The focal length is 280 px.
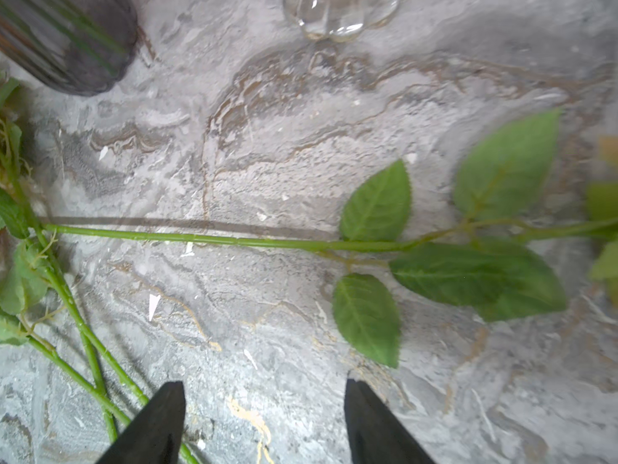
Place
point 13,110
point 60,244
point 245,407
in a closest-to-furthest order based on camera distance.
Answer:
point 245,407 < point 60,244 < point 13,110

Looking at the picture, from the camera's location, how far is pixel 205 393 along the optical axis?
18.3 centimetres

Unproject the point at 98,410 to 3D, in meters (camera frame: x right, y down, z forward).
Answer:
(-0.166, 0.131, 0.198)

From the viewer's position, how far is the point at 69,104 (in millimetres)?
238

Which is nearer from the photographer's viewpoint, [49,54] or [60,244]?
[49,54]

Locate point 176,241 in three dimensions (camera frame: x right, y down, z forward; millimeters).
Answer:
(-100, 7, 199)

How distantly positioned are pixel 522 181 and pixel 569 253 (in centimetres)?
4.0

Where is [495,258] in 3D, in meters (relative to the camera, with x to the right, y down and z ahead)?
(0.084, 0.012, 0.144)

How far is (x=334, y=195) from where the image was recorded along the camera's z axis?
0.182 m

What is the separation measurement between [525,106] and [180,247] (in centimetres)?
22.3

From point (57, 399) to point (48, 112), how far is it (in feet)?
0.815

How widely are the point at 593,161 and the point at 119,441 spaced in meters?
0.223

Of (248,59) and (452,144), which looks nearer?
(452,144)

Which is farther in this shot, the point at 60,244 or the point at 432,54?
the point at 60,244

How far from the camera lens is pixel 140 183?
211 mm

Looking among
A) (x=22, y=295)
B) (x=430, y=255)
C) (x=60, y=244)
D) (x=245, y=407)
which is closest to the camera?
(x=430, y=255)

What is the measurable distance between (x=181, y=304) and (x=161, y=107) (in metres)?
0.148

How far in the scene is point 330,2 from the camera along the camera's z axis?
178 mm

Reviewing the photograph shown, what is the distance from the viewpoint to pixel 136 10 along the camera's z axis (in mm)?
231

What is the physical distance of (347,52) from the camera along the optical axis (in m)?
0.190

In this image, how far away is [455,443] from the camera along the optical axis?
0.157 m

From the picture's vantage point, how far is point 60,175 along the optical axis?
231mm

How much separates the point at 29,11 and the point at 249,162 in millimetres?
175
